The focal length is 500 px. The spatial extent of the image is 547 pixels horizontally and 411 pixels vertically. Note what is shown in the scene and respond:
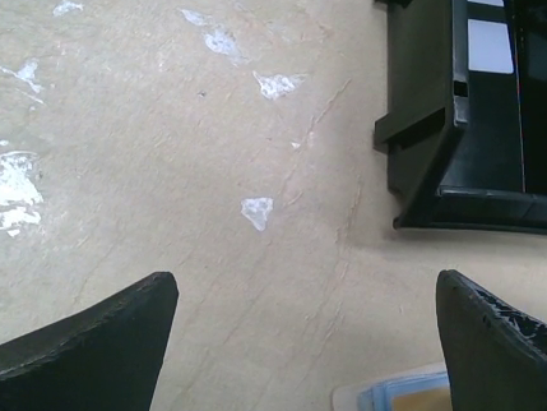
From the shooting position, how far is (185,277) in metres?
0.24

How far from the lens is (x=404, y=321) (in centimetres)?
27.0

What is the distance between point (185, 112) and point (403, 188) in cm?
11.8

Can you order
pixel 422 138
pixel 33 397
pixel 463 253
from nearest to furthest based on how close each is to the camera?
pixel 33 397 → pixel 422 138 → pixel 463 253

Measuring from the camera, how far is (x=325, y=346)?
0.842 feet

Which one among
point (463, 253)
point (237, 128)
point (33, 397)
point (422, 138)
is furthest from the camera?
point (463, 253)

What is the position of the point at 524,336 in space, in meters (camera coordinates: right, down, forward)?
(0.047, 0.025, 0.088)

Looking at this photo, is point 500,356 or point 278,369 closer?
point 500,356

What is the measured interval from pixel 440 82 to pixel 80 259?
18.0 cm

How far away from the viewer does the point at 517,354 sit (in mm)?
82

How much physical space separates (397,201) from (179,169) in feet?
0.40

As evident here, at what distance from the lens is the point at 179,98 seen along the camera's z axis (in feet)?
0.84

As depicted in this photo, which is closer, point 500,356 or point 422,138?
point 500,356

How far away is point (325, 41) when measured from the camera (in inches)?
11.12

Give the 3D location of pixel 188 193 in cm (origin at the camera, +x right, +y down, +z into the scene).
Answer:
(-4.1, -0.6, 25.0)

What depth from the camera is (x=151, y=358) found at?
13.0 cm

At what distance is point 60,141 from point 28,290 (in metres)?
0.07

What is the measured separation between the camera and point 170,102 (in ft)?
0.83

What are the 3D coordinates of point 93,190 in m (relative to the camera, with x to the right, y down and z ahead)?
(-0.082, -0.007, 0.239)

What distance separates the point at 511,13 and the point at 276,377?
279 millimetres

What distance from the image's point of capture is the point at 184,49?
0.853ft

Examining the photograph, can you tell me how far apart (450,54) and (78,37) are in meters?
0.17

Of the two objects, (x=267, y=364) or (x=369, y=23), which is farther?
(x=369, y=23)
